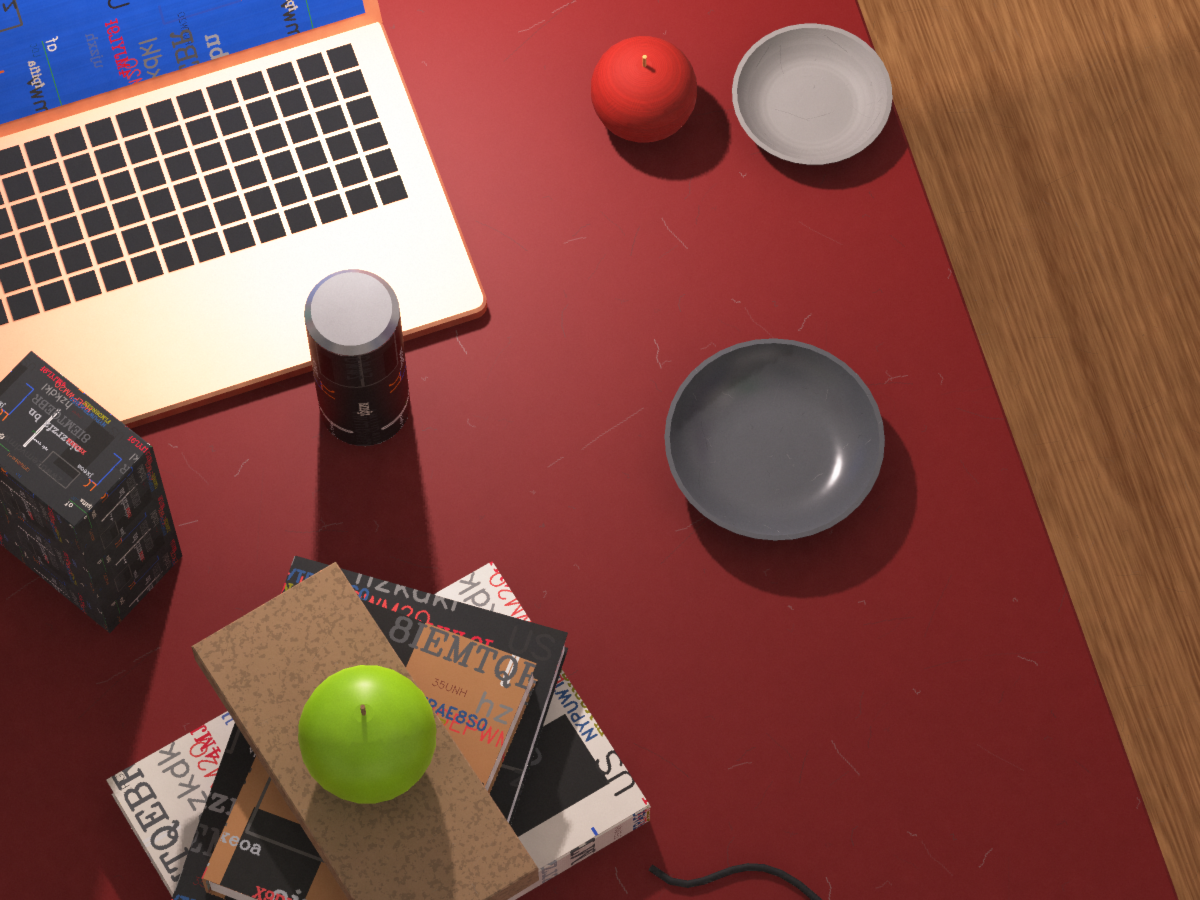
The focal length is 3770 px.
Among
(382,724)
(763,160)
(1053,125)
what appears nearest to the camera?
(382,724)

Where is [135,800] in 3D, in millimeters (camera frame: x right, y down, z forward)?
(-256, 193, 2078)

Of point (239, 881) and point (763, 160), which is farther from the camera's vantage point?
point (763, 160)

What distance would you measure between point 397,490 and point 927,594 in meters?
0.311

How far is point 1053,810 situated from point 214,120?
2.126 ft

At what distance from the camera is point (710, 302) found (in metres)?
2.229

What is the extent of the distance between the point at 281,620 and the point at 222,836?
0.121 m

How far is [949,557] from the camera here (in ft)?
7.101

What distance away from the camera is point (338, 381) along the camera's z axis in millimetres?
2107

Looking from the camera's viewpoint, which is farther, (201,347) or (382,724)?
(201,347)

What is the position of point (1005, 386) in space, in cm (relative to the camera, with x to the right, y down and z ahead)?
(33.2, -5.2, 308.5)

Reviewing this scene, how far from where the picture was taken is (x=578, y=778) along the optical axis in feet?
6.836

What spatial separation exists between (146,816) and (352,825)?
0.144 meters

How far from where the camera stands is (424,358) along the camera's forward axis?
2214 millimetres

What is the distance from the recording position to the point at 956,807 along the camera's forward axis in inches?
82.87

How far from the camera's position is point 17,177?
2.247m

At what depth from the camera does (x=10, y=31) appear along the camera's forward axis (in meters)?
2.215
